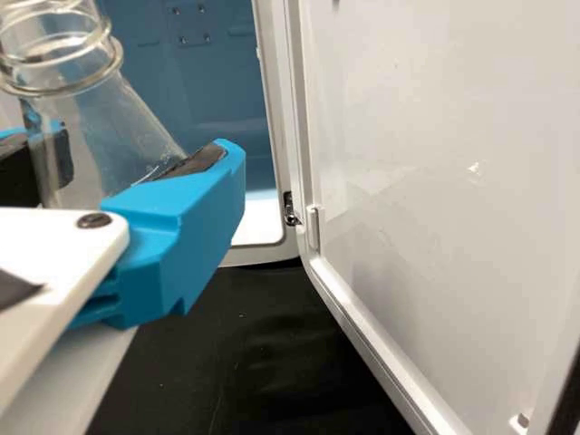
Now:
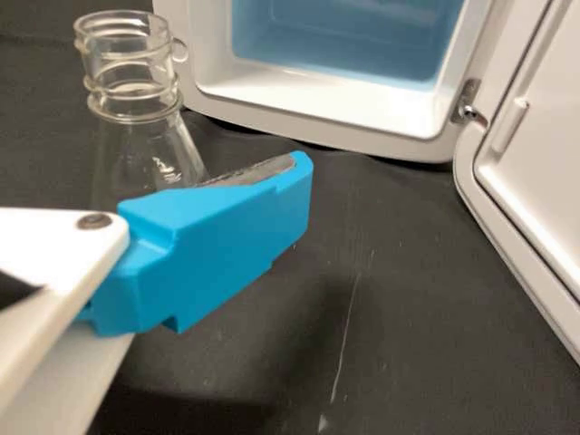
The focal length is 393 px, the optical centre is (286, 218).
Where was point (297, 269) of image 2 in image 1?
[160, 408]
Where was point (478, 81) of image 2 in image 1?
[290, 192]
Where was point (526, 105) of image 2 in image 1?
[315, 210]
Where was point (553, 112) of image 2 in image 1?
[328, 214]
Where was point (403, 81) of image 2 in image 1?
[261, 191]
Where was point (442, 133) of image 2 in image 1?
[286, 235]
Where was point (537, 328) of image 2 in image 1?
[375, 400]
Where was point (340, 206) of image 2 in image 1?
[206, 327]
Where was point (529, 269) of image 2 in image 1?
[358, 346]
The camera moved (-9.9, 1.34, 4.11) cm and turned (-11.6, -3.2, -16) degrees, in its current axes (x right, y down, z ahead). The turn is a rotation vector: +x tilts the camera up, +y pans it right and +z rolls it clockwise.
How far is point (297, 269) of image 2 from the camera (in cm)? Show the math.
Match in image 1: (160, 408)
Lens distortion: small
Corrected for the turn = (160, 408) rotated by (11.6, 3.2, 16) degrees = (158, 281)
Disparity in x = 158 - 297 = -139 px
Pixels from centre = 158 - 286 = -128 px
Depth = (focal length * move right - pixels from centre * move ahead) / disparity = (393 * (-9.9) - (-128) * 4.11) / (-139) = (-3890.7 - (-526.08)) / (-139) = -3364.62 / (-139) = 24.2 cm
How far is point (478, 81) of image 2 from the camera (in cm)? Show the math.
Match in image 1: (290, 192)
Lens distortion: small
Corrected for the turn = (290, 192) rotated by (11.6, 3.2, 16) degrees = (331, 116)
Disparity in x = 331 - 478 = -147 px
Pixels from centre = 331 - 286 = 45 px
Depth = (focal length * move right - pixels from centre * move ahead) / disparity = (393 * (-9.9) - 45 * 4.11) / (-147) = (-3890.7 - 184.95) / (-147) = -4075.65 / (-147) = 27.7 cm
